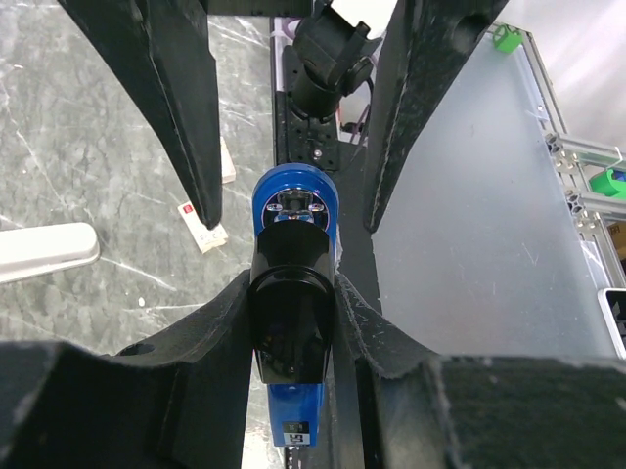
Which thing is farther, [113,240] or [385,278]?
[385,278]

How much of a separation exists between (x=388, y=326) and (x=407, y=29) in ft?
0.24

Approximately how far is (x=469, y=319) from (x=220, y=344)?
0.46 meters

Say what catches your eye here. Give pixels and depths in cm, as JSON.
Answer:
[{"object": "stapler", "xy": [294, 209], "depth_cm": 15.4}, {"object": "white rounded bar", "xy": [44, 249], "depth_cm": 30.8}]

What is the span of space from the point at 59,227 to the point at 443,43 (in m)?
0.34

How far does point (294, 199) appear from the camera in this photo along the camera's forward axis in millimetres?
156

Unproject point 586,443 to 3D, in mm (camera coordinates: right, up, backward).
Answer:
(23, -17, -31)

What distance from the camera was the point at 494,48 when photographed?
2.463 feet

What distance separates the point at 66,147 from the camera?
0.39 m

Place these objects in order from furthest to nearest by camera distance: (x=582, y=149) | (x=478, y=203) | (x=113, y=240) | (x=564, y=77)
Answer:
(x=564, y=77)
(x=582, y=149)
(x=478, y=203)
(x=113, y=240)

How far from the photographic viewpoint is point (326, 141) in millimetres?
497

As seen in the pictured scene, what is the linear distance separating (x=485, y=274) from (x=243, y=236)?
12.94 inches

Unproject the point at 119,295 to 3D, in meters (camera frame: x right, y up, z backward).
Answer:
(-0.178, -0.054, -0.353)

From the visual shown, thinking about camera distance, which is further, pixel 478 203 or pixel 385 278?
pixel 478 203

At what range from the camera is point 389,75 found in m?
0.11

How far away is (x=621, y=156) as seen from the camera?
736 millimetres

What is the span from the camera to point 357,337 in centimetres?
8.6

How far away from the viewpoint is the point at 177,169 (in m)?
0.13
